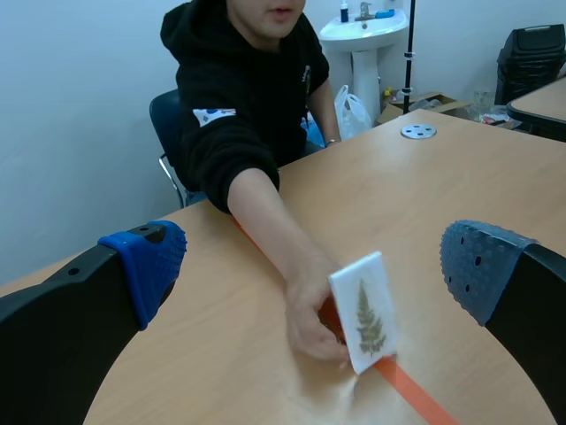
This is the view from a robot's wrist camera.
Question: What's the camera's distance to pixel (511,24)? Use a full sentence.
Answer: Relative to the camera, pixel (511,24) sits at a depth of 82.4 inches.

Question: Estimate how far pixel (57,176) lies from the card at pixel (363,312) in the physical scene. Use a full sentence.
Answer: The segment joining the card at pixel (363,312) and pixel (57,176) has a length of 33.8 inches.

Question: Need the closer of the card at pixel (363,312) and pixel (121,390) to the camera. Use a full sentence.
Answer: Comparing the card at pixel (363,312) and pixel (121,390), the smaller distance from the camera belongs to the card at pixel (363,312).

Question: Tell me the distance from the viewpoint to pixel (490,31). Use a full sentence.
Answer: From the viewpoint of this photo, pixel (490,31) is 84.2 inches away.

Question: is pixel (543,281) nearer to camera compared to pixel (57,176)
Return a boolean.
Answer: true

Question: Which of pixel (134,375) or pixel (441,117) is the shorter distance from the camera? Use a full sentence.
Answer: Looking at pixel (134,375) and pixel (441,117), the camera sits closer to pixel (134,375).

